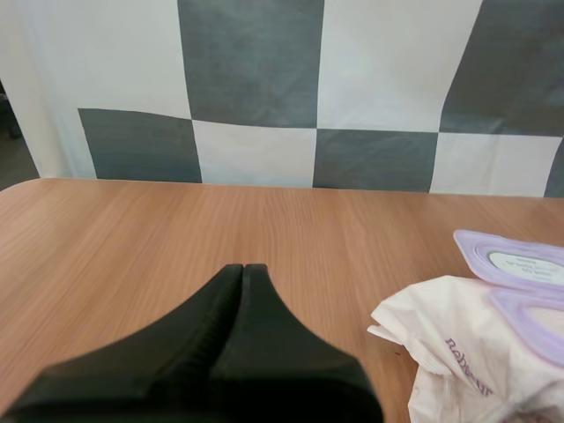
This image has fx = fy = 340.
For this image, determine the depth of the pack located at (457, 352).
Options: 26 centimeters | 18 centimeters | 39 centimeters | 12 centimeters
18 centimeters
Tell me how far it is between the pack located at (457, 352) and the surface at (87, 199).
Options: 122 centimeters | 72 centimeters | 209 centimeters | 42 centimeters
42 centimeters
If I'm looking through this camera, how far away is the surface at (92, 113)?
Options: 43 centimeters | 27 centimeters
43 centimeters
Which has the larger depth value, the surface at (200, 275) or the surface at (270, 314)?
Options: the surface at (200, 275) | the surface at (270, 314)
the surface at (200, 275)
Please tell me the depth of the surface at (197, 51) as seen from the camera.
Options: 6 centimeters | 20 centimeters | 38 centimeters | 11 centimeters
38 centimeters
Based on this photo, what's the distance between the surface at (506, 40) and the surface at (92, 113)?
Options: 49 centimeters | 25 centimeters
49 centimeters
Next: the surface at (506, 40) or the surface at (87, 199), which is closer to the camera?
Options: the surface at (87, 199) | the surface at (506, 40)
the surface at (506, 40)
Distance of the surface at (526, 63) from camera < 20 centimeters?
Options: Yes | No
No
